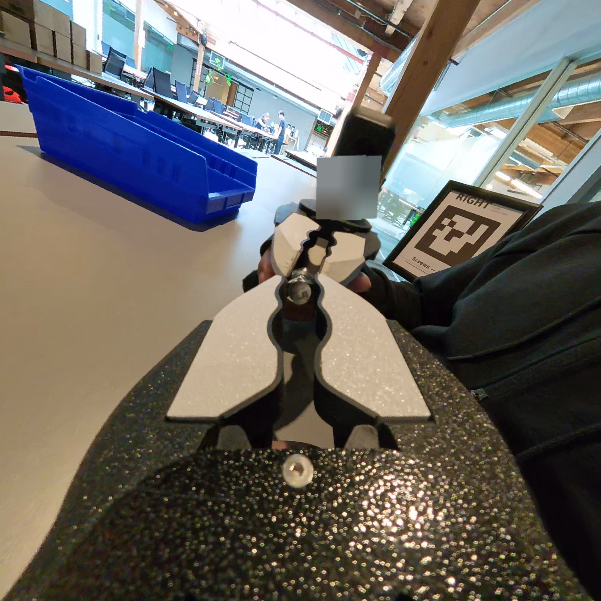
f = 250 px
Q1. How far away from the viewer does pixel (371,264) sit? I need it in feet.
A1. 9.5 feet

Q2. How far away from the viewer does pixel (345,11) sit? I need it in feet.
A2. 14.4 feet

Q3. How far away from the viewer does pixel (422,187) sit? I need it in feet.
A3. 12.7 feet

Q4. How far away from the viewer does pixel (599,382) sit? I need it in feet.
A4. 0.5 feet

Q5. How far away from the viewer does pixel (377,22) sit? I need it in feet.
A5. 14.6 feet

